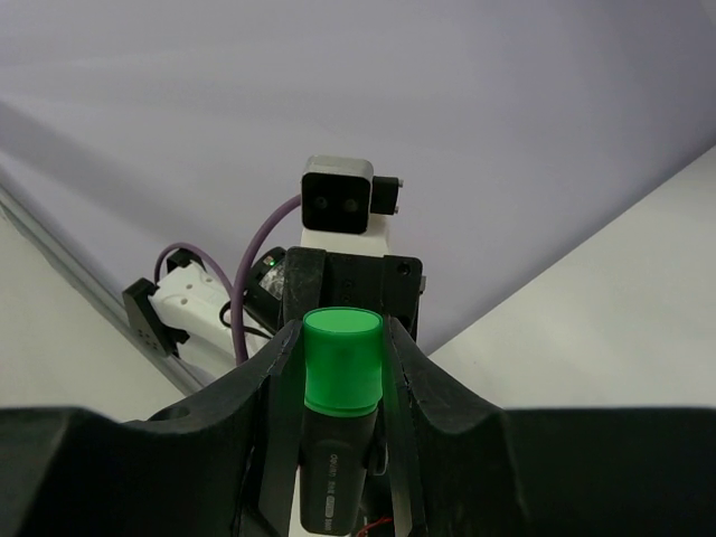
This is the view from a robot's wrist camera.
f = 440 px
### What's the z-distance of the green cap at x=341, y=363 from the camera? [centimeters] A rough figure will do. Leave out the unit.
13

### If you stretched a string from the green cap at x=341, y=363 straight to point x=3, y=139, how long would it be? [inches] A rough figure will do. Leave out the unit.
32

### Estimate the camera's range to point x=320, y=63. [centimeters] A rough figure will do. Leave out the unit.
66

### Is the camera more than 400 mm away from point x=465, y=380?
Yes

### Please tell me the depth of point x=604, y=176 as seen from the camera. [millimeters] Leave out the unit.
717

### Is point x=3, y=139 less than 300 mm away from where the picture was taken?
No

